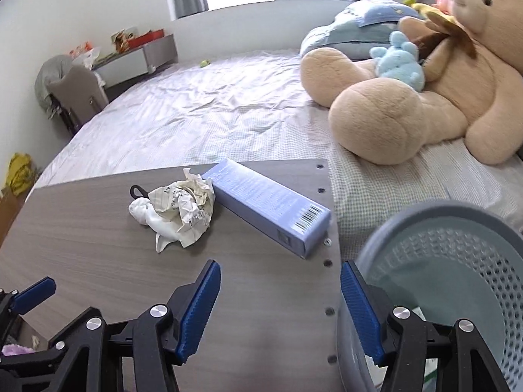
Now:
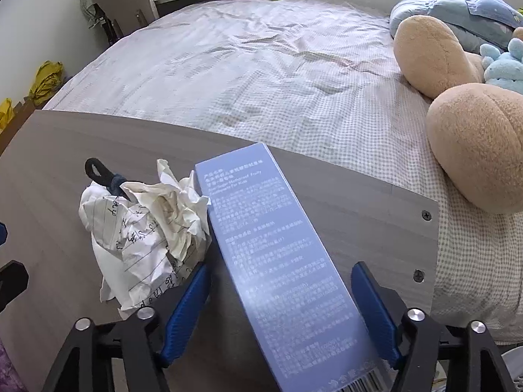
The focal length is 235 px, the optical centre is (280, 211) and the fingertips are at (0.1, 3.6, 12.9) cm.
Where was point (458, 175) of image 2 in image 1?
[356, 149]
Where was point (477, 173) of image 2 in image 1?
[362, 139]
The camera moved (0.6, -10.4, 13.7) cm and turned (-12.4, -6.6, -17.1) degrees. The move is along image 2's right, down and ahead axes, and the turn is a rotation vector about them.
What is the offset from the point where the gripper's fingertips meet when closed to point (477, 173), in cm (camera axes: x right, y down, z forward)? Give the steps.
Same point in image 1: (362, 139)
Lens distortion: too large to triangulate
Depth ≈ 19.0 cm
Right of the camera ≈ 22.0 cm
Down from the camera ≈ -4.3 cm
Offset = (right, down, depth) - fingertips = (22.0, -4.3, 19.0) - (0.1, 3.6, 12.9) = (21.9, -7.9, 6.1) cm
Would the fingertips close on that exact spot? no
